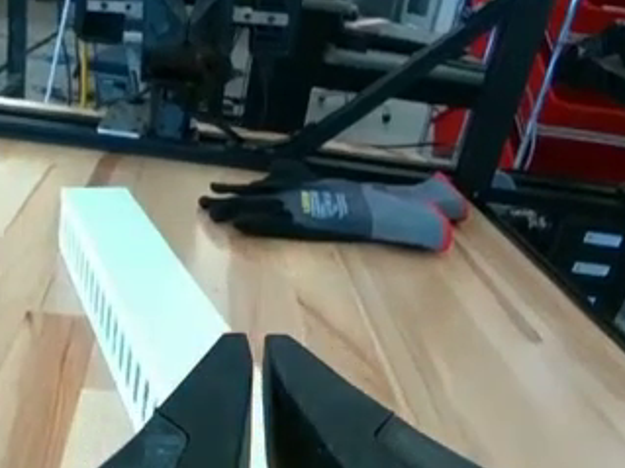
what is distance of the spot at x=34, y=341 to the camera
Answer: Around 13.9 inches
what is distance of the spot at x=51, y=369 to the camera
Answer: Around 13.3 inches
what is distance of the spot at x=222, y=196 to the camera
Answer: Around 24.4 inches
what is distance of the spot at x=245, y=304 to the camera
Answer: Around 17.6 inches
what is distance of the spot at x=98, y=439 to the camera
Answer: Around 11.8 inches
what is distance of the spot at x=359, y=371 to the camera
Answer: Around 16.0 inches
